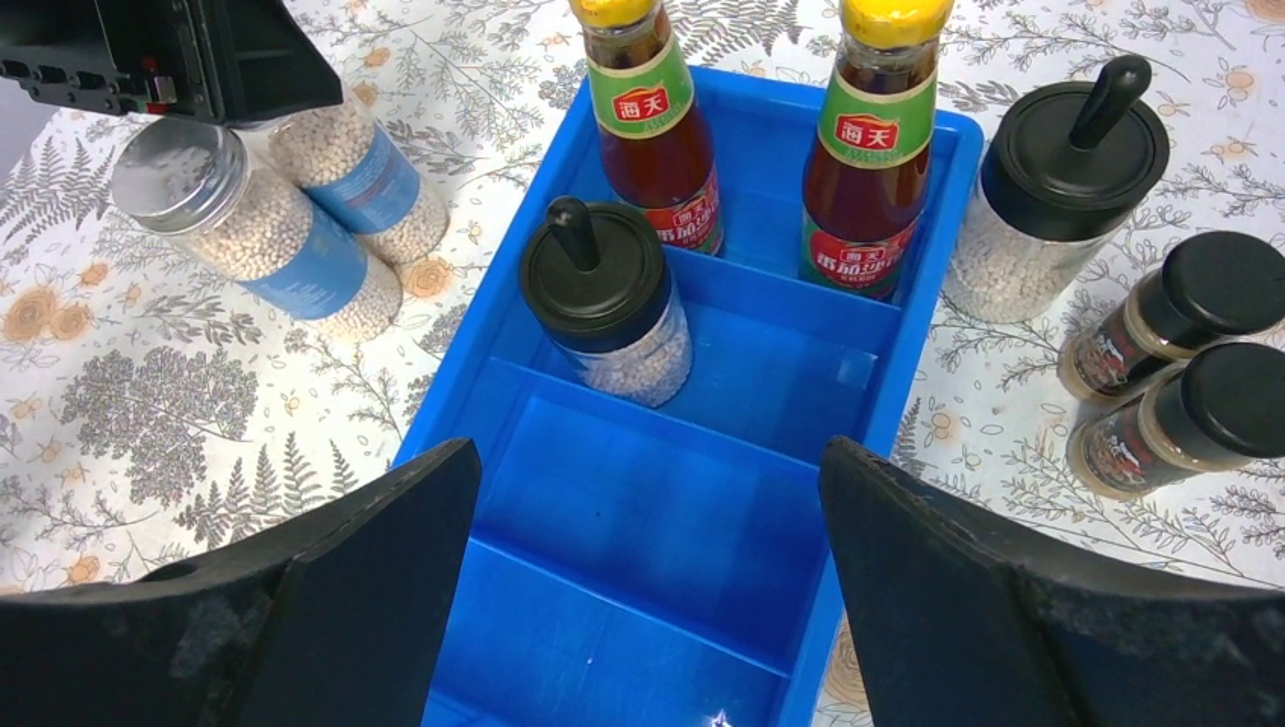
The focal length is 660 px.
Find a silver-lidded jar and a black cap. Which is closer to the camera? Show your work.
Silver-lidded jar: at (194, 185), depth ~ 28.2 cm
Black cap: at (1078, 155), depth ~ 25.3 cm
Compare the depths: 25.3 < 28.2
Closer to the camera: black cap
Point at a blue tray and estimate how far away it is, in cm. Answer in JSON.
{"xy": [644, 536], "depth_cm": 33.9}
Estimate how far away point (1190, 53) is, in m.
0.379
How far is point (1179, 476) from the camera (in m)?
0.259
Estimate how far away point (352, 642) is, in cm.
8.9
